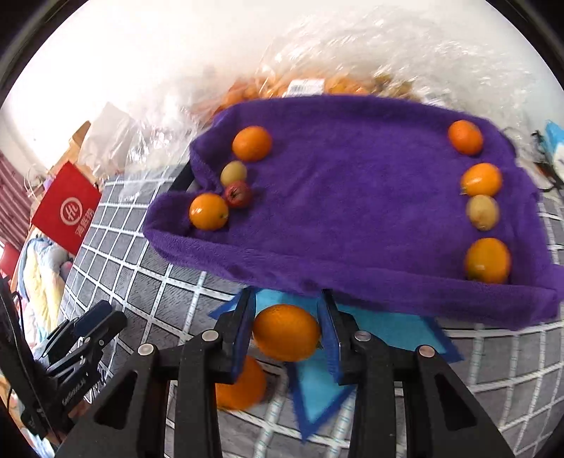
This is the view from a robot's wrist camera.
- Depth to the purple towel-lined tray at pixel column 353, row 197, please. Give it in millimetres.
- about 162 mm
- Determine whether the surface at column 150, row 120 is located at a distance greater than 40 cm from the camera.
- nope
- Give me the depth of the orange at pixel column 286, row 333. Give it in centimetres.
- about 9.4 cm
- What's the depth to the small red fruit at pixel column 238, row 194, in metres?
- about 0.168 m
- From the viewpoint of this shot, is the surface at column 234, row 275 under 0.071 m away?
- nope
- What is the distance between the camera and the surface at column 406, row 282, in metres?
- about 0.092 m
